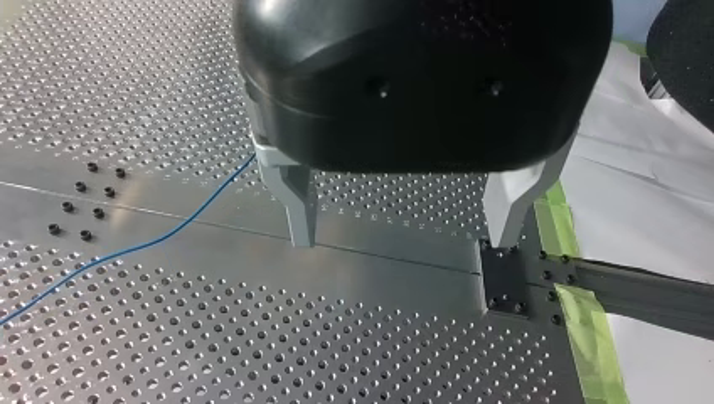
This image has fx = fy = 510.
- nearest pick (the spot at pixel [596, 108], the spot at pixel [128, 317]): spot at pixel [128, 317]
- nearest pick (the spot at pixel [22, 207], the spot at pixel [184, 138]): spot at pixel [22, 207]
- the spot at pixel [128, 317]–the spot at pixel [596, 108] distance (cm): 81.2
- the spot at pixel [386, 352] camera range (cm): 49.7
